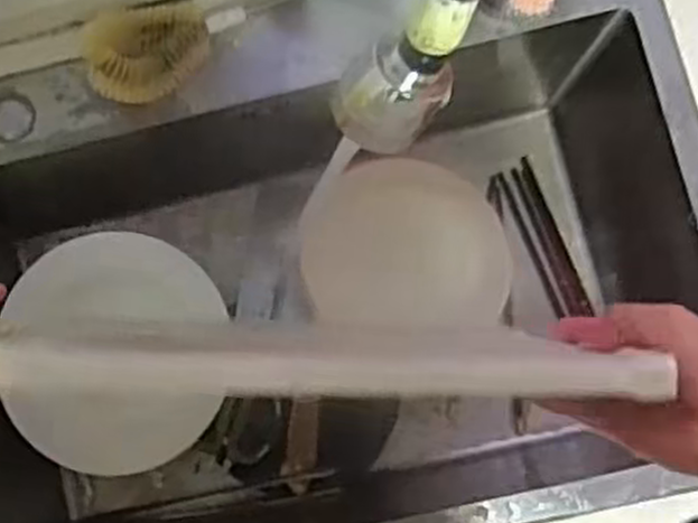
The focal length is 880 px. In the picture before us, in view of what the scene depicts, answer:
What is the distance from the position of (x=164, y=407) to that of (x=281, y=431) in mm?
129

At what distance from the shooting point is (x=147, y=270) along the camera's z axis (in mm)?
780

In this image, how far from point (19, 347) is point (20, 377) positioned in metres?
0.03

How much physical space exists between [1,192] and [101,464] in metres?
0.30

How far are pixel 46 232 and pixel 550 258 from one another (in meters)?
0.52

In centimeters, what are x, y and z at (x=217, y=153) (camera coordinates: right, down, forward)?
(-14.1, -11.4, 92.0)

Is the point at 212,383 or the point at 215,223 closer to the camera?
the point at 212,383

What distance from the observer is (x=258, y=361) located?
77.7 cm

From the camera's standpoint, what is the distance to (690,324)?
532mm

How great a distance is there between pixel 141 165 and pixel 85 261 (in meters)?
0.17

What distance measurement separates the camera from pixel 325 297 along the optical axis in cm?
86.1

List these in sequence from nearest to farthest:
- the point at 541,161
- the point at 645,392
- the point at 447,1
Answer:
1. the point at 447,1
2. the point at 645,392
3. the point at 541,161

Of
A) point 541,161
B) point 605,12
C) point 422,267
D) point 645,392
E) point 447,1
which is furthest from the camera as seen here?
point 541,161

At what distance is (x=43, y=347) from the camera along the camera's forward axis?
2.481 feet

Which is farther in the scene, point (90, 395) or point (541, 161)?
point (541, 161)

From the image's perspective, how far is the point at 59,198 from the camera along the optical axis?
2.921 ft

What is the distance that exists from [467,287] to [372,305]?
0.294ft

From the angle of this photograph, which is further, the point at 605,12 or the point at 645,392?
the point at 605,12

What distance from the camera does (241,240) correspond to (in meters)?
0.90

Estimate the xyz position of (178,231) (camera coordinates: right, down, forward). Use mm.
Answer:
(-181, -32, 908)

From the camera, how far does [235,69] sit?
72.6 centimetres

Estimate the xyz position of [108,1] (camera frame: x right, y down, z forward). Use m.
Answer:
(-0.200, -0.215, 0.709)

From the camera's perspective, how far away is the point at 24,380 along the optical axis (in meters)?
0.75
